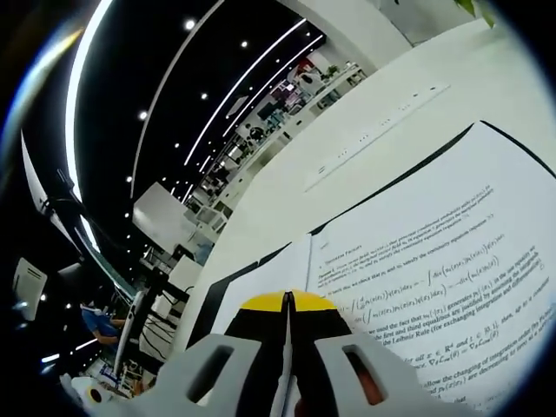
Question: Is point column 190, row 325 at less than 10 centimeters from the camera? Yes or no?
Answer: No.

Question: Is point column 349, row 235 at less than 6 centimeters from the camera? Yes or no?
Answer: No.

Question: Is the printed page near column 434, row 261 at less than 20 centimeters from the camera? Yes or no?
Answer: Yes.

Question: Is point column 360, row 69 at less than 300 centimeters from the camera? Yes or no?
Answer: Yes.

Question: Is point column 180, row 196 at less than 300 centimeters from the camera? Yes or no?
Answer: No.

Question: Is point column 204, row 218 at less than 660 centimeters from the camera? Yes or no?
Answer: Yes.

